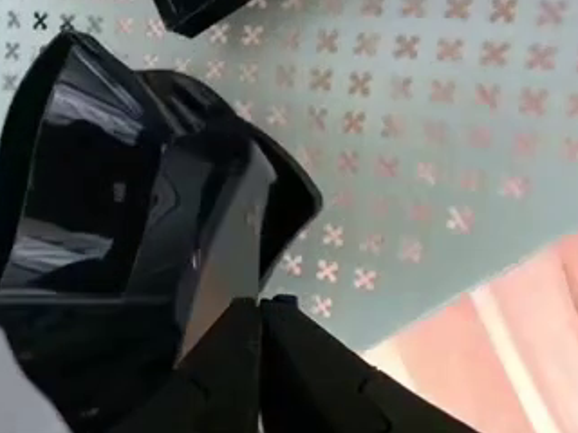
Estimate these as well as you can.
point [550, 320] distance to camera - 31.6 cm
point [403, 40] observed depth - 17.5 cm
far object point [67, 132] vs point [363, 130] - Point [363, 130]
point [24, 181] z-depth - 16.2 cm
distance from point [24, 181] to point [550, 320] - 26.6 cm
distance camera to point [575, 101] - 16.6 cm
